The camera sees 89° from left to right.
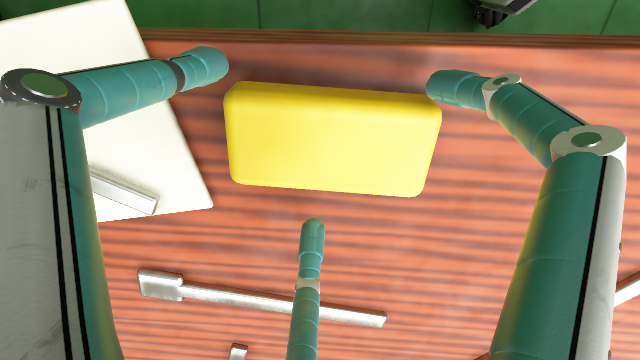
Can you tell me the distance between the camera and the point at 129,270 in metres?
0.29

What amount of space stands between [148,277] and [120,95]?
0.23 meters

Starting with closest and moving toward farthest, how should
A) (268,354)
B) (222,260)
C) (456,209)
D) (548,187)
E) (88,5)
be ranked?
(548,187) < (88,5) < (456,209) < (222,260) < (268,354)

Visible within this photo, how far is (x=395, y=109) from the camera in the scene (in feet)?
0.56

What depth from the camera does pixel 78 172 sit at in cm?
6.5

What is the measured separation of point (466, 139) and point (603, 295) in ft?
0.56

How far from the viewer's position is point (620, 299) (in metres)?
0.27

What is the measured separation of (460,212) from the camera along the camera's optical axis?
240 millimetres

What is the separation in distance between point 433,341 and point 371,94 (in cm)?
26.6

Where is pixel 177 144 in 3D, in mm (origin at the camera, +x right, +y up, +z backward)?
(-93, 23, -213)

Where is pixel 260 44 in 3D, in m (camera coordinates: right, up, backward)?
(-0.033, 0.076, -0.184)

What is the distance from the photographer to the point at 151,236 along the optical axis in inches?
10.49

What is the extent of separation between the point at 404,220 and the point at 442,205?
0.096ft

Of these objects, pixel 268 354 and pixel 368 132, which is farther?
pixel 268 354

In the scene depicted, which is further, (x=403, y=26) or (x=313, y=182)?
(x=403, y=26)

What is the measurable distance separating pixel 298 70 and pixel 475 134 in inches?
4.61

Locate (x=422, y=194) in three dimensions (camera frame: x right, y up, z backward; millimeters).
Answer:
(73, -10, -233)

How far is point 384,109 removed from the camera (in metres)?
0.17

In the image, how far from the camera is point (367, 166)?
188 mm

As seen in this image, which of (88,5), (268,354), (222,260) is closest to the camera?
(88,5)

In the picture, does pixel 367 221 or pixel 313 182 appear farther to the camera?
pixel 367 221

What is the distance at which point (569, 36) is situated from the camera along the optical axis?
209 millimetres

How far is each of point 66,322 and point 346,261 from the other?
238 millimetres
